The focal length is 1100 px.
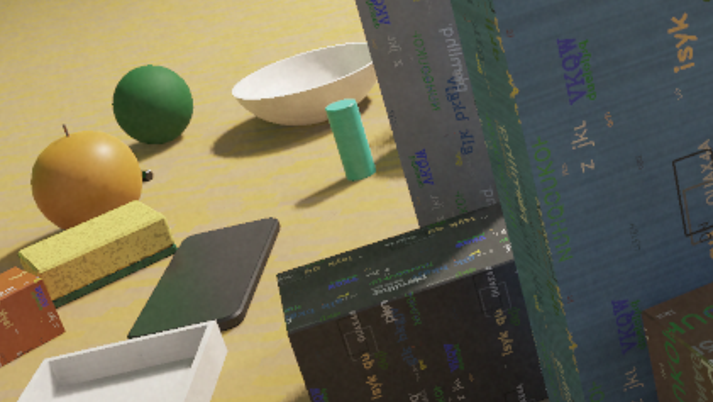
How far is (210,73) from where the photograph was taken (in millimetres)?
1299

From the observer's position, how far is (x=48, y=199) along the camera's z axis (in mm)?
844

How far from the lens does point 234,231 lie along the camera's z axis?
0.772 m

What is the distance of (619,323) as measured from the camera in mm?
389

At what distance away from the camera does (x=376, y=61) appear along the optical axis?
0.533 m

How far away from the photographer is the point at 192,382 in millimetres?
555

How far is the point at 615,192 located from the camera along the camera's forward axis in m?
0.373

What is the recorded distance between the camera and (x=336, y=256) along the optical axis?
20.33 inches
